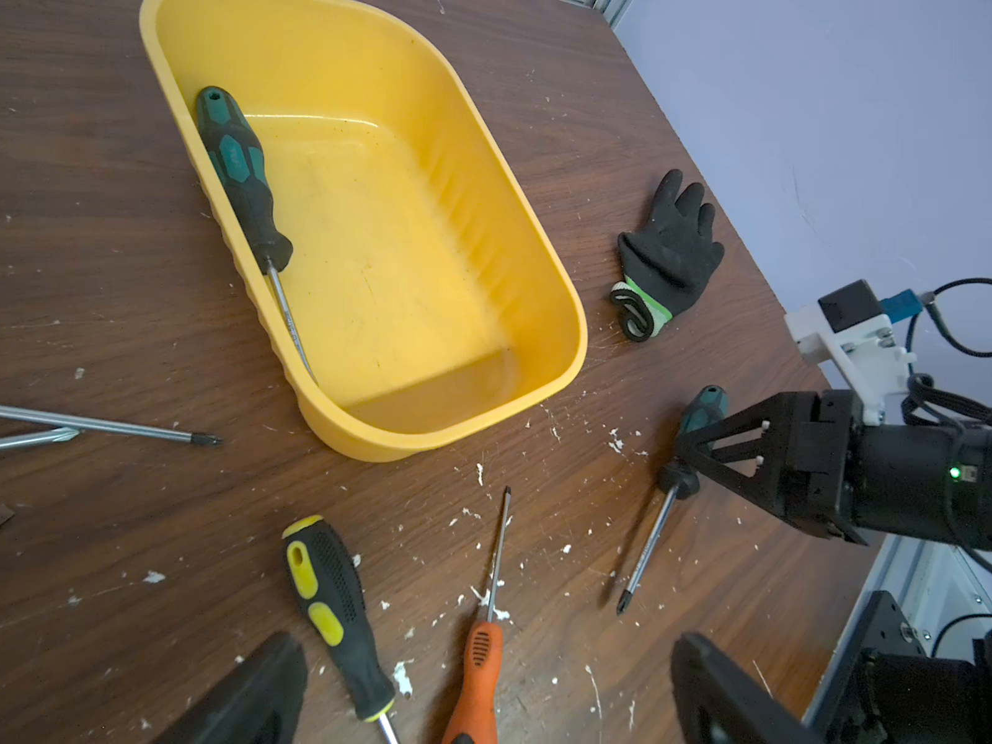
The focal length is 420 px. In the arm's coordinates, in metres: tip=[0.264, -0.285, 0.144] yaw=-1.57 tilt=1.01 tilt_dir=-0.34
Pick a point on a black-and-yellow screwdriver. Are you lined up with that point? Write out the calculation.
Black-and-yellow screwdriver: at (327, 582)
Spot straight below the gripper: (368, 631)
Offset right in the image ≈ -0.021 m
Offset up in the image ≈ 0.018 m
Image right, in the arm's axes = (cos(yaw), sin(yaw)) = (cos(-1.57), sin(-1.57)) = (0.001, -1.000)
Image up, in the arm's axes = (-sin(yaw), cos(yaw)) = (1.000, 0.001)
Move = offset right × image right + offset up × image up = -0.021 × (0.001, -1.000) + 0.018 × (1.000, 0.001) = (0.018, 0.021) m
New position = tip + move = (0.264, -0.285) + (0.018, 0.021) = (0.282, -0.264) m
Distance to move = √(0.018² + 0.021²) = 0.028 m
Lined up (within 0.02 m)? 0.028 ≥ 0.02, so no
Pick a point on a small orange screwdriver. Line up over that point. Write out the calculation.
Small orange screwdriver: at (479, 655)
Spot straight below the gripper: (368, 631)
Offset right in the image ≈ 0.057 m
Offset up in the image ≈ -0.010 m
Image right, in the arm's axes = (cos(yaw), sin(yaw)) = (cos(-1.57), sin(-1.57)) = (0.001, -1.000)
Image up, in the arm's axes = (-sin(yaw), cos(yaw)) = (1.000, 0.001)
Move = offset right × image right + offset up × image up = 0.057 × (0.001, -1.000) + (-0.010) × (1.000, 0.001) = (-0.010, -0.057) m
New position = tip + move = (0.264, -0.285) + (-0.010, -0.057) = (0.254, -0.342) m
Distance to move = √((-0.010)² + (-0.057)²) = 0.058 m
Lined up before the move (within 0.02 m)? 0.058 ≥ 0.02, so no
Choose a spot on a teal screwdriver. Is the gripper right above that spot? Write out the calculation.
Teal screwdriver: at (227, 135)
Spot straight below the gripper: (368, 631)
Offset right in the image ≈ -0.103 m
Offset up in the image ≈ 0.215 m
Image right, in the arm's axes = (cos(yaw), sin(yaw)) = (cos(-1.57), sin(-1.57)) = (0.001, -1.000)
Image up, in the arm's axes = (-sin(yaw), cos(yaw)) = (1.000, 0.001)
Move = offset right × image right + offset up × image up = -0.103 × (0.001, -1.000) + 0.215 × (1.000, 0.001) = (0.215, 0.103) m
New position = tip + move = (0.264, -0.285) + (0.215, 0.103) = (0.479, -0.182) m
Distance to move = √(0.215² + 0.103²) = 0.238 m
Lined up (within 0.02 m)? 0.238 ≥ 0.02, so no
